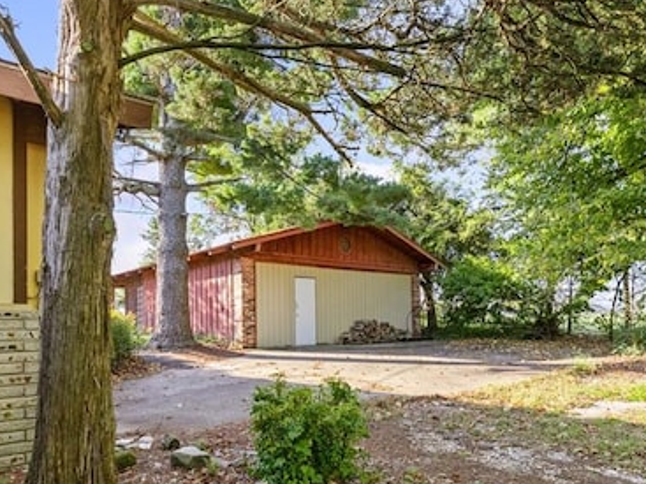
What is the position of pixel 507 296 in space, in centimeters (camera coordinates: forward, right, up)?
(1698, 559, -173)

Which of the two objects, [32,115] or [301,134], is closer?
[32,115]

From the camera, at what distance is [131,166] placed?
11.0 metres

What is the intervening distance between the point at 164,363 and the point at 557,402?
659 centimetres

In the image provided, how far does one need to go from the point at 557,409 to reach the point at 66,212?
19.6 ft

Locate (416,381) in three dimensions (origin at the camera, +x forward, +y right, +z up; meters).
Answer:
(8.32, 1.42, -2.17)

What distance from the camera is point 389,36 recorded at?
4.02 m

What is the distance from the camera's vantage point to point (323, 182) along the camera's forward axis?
10.5 meters

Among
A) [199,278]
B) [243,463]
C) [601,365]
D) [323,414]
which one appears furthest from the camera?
[199,278]

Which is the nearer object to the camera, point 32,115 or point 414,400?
point 32,115

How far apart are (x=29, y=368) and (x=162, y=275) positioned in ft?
26.2

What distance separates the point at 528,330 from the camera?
55.0 feet

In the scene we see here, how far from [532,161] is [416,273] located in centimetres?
694

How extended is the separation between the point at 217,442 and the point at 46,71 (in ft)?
9.98

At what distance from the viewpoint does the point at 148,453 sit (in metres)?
3.87

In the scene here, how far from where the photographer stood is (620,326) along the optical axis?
613 inches

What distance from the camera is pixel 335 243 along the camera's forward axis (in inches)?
619

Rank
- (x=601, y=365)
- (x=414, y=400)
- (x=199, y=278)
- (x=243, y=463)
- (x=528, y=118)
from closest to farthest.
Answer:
(x=243, y=463), (x=528, y=118), (x=414, y=400), (x=601, y=365), (x=199, y=278)

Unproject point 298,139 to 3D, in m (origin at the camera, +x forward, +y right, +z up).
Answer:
(7.62, -0.37, 1.39)

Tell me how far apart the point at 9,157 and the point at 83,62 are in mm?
1602

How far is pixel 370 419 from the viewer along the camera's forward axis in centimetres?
553

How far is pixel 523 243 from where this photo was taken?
1250 cm

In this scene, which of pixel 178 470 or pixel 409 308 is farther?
pixel 409 308
